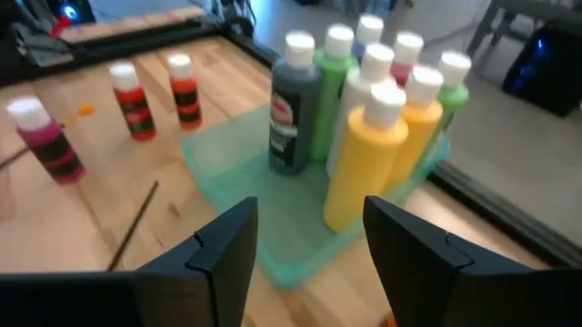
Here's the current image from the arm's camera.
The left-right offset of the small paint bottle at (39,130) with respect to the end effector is 258 millimetres left.
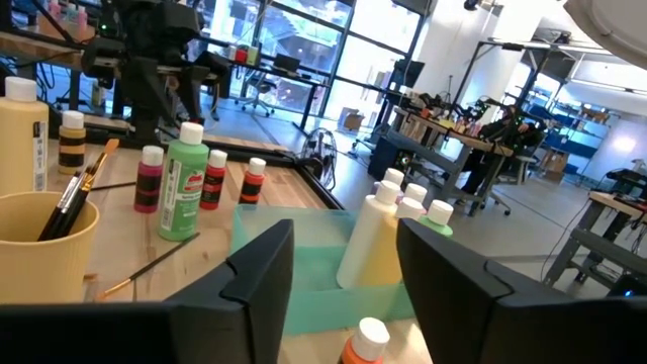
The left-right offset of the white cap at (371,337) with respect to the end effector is 29 millimetres right.
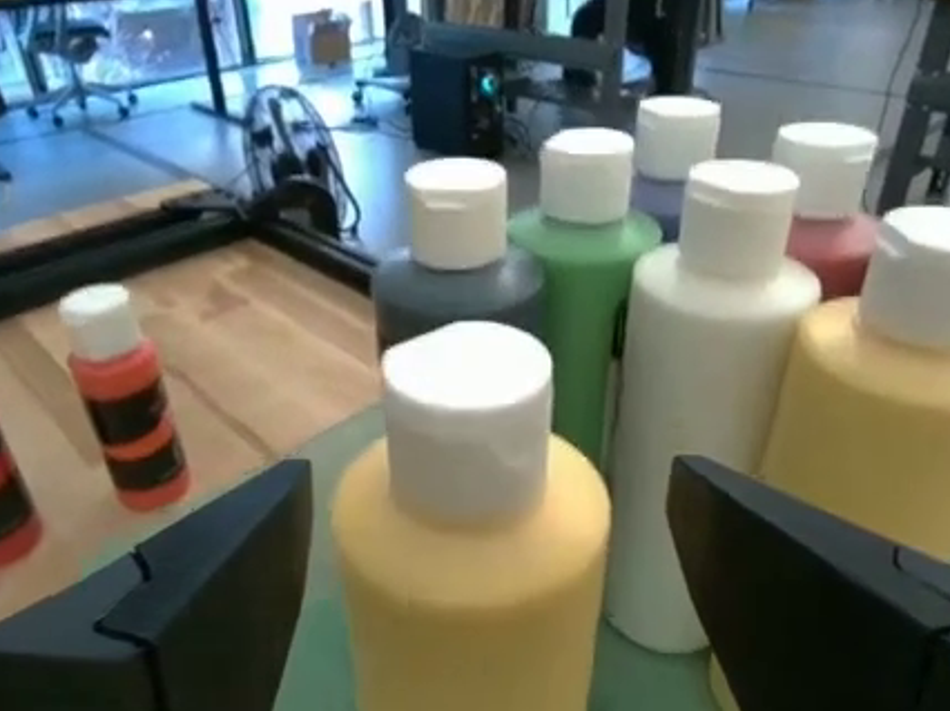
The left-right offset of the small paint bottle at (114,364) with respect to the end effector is 141 millimetres left.
